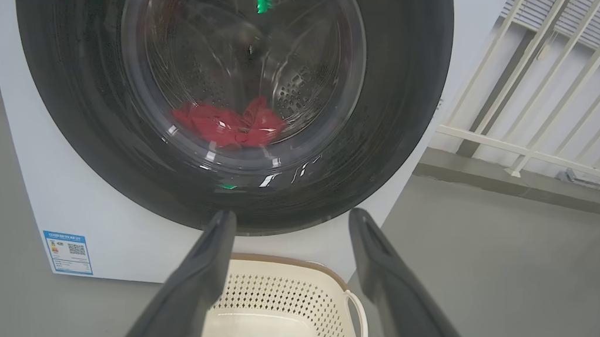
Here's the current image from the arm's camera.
Query: How much distance separates the camera from point <555, 103>? Use a full sentence.
Result: The photo places point <555, 103> at a depth of 150.5cm.
Query: Depth to point <148, 120>, please. Use a full sentence.
Result: The distance from the camera to point <148, 120> is 40.2cm.
Query: Depth to point <252, 238>, please. Use a full sentence.
Result: The photo places point <252, 238> at a depth of 52.1cm.
Query: Between point <282, 316> and point <96, 165>, which is further from where the shot was taken? Use a full sentence.
Result: For point <96, 165> versus point <282, 316>, the deeper object is point <282, 316>.
Query: From where this photo was taken, how far away is point <442, 194>? Use a full sentence.
Result: The z-distance from the camera to point <442, 194> is 138.4cm.
Query: dist point <96, 165> to point <282, 316>? Tell me briefly.
Result: Straight-line distance, point <96, 165> to point <282, 316>: 45.8cm.
Query: how far point <442, 194> from point <252, 238>
Use a full sentence.
Result: A straight line from point <442, 194> to point <252, 238> would be 116.0cm long.
Query: Camera distance of point <150, 147>? Use a full sentence.
Result: The camera depth at point <150, 147> is 39.6cm.
